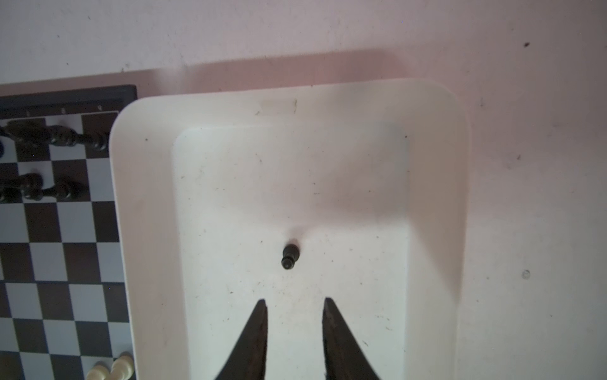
To face the white tray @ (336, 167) head-on, the hand should translate three centimetres to the right and three centimetres up.
In this image, the depth of the white tray is roughly fourteen centimetres.
